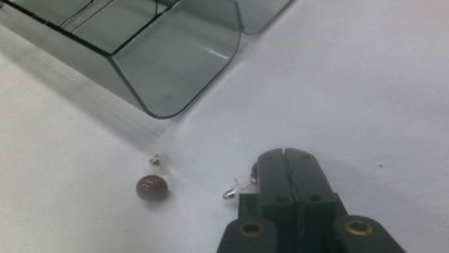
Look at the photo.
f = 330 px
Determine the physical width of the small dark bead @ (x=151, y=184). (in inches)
0.4
